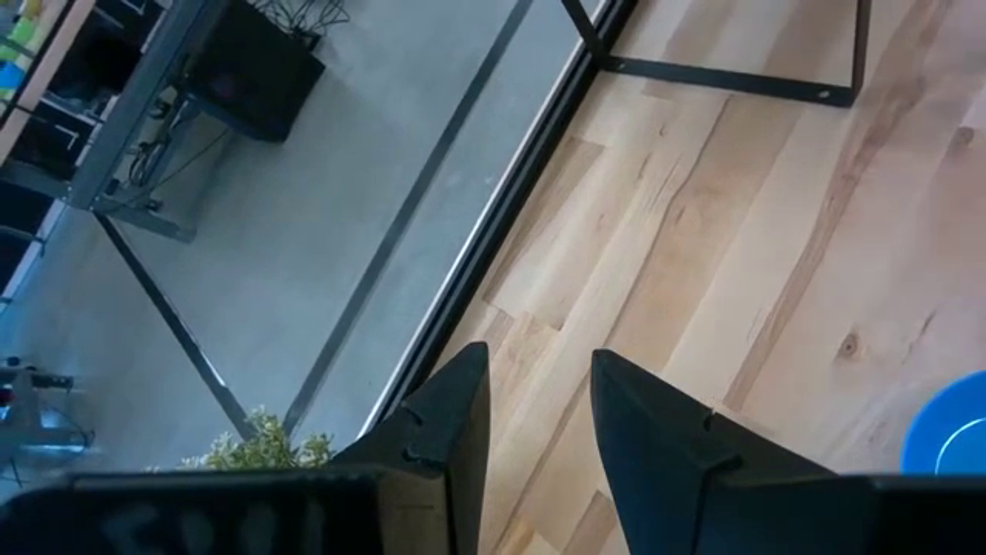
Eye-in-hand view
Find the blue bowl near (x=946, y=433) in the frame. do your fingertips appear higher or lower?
Higher.

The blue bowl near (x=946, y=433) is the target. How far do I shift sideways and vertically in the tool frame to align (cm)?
Right 22 centimeters; down 10 centimeters.

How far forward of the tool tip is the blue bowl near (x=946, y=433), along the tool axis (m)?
0.11 meters.

